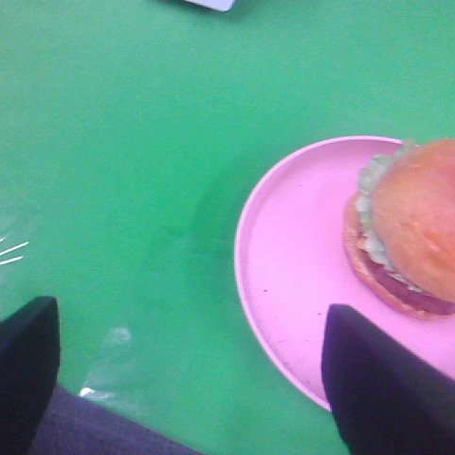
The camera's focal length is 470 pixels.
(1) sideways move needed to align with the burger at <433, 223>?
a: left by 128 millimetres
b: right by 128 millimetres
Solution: b
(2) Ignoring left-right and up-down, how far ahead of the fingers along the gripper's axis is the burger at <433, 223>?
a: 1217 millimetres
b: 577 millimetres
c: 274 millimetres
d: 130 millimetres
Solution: d
